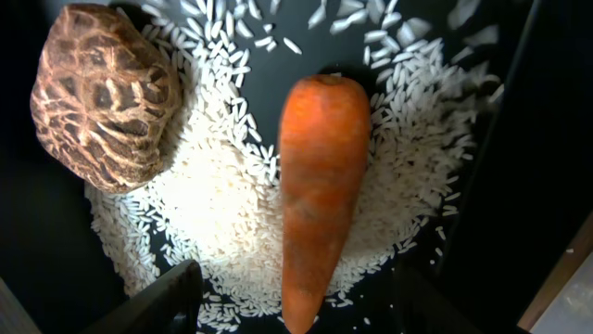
To face the carrot head-on, the hand should translate 7 millimeters right and 24 millimeters up.
The gap from the gripper tips to the rice is around 56 millimeters.
Projected onto the approach axis, the distance from the fingertips to the carrot comes to 14 millimeters.
